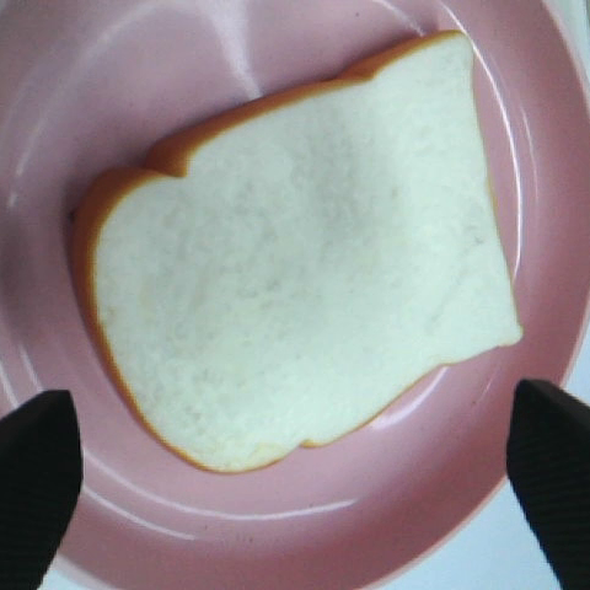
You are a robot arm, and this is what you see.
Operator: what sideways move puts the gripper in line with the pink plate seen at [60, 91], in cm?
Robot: I'd say 5.4 cm to the left.
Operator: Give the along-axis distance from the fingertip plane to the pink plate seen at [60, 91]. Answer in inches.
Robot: About 2.0 in.
